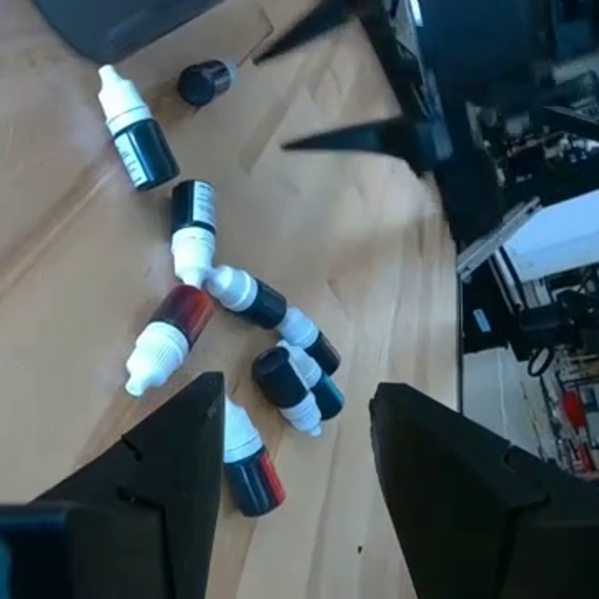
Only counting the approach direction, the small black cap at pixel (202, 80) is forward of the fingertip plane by 0.174 metres.
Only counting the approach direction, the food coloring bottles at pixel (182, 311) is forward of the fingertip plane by 0.082 metres.
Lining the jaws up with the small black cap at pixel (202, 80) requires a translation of 0.035 metres to the left and 0.068 metres up.
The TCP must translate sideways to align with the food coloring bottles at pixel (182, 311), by 0.036 metres to the left.
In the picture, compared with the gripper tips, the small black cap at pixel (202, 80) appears higher.
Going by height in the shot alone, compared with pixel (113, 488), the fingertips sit higher.
